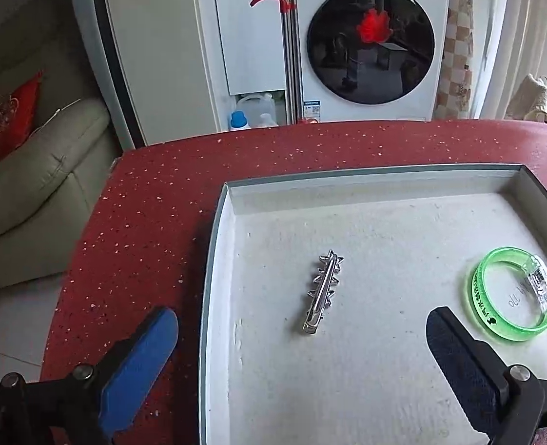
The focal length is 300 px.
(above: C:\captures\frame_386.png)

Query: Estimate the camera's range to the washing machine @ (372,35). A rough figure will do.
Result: Roughly 898 mm.
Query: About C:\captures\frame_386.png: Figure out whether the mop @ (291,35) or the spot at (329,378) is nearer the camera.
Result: The spot at (329,378).
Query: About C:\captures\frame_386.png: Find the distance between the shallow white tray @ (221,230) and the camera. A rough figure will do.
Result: Roughly 211 mm.
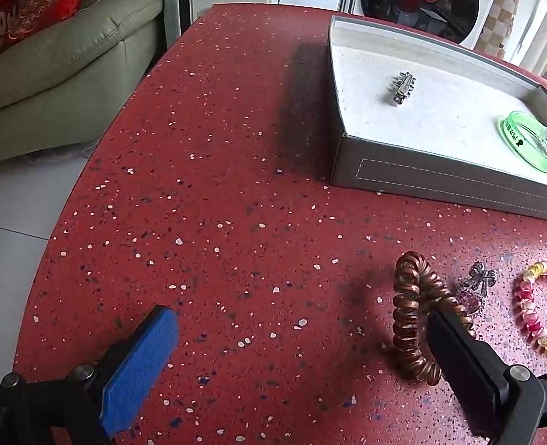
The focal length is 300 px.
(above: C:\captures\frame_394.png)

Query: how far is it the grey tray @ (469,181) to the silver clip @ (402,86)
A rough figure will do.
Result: Roughly 118 mm.
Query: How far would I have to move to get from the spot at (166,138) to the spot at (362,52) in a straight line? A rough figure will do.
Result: Roughly 221 mm.
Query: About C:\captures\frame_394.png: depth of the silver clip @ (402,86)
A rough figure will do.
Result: Roughly 218 mm.
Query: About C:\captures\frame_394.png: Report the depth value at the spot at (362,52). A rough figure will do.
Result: Roughly 272 mm.
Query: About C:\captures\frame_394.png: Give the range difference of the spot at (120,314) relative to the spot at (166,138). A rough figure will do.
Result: Roughly -65 mm.
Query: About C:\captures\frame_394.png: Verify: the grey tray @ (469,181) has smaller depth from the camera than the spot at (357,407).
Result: No.
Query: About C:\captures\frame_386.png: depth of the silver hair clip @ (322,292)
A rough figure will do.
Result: Roughly 189 mm.
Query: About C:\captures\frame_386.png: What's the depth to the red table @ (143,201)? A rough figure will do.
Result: Roughly 297 mm.
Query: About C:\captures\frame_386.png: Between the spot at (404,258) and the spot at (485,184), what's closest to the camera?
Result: The spot at (404,258).
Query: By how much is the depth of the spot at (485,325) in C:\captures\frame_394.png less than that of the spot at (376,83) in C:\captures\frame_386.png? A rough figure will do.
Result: 918 mm.
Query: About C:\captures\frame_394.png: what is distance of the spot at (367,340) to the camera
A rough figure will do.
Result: Roughly 120 mm.
